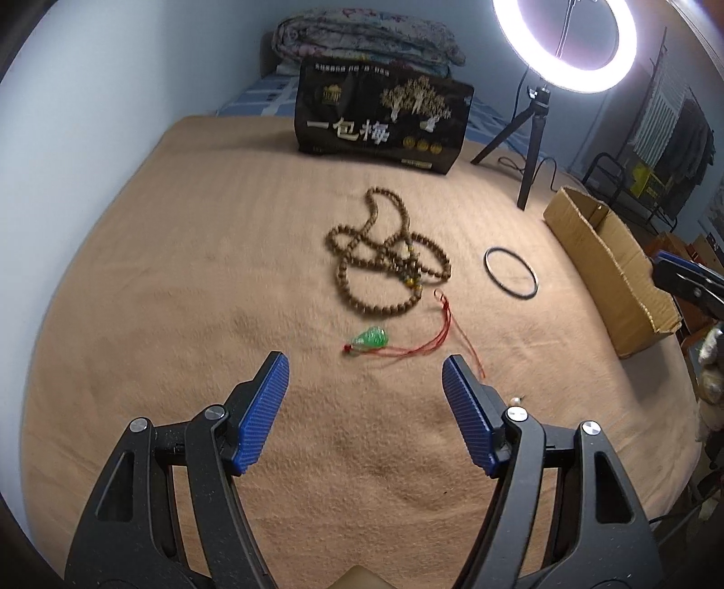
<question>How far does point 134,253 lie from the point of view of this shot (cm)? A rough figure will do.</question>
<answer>20</answer>
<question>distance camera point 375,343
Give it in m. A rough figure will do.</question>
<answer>0.20</answer>
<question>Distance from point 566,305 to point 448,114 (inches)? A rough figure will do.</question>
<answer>11</answer>
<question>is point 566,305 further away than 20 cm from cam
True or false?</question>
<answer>True</answer>
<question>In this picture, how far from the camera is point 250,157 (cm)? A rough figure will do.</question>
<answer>33</answer>
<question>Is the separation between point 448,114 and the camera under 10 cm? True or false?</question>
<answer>False</answer>
